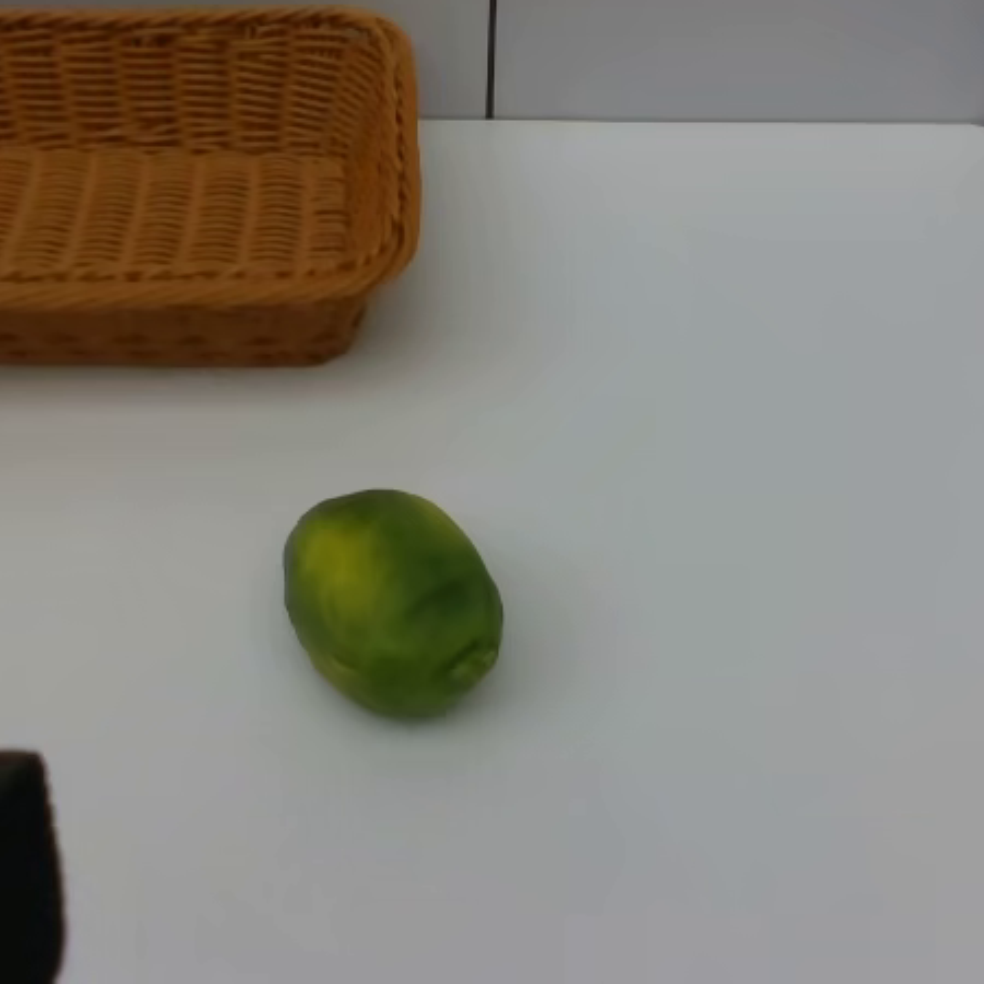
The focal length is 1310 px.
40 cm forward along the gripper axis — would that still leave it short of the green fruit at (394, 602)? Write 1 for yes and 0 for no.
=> 0
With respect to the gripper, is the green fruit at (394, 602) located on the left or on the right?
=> Left.
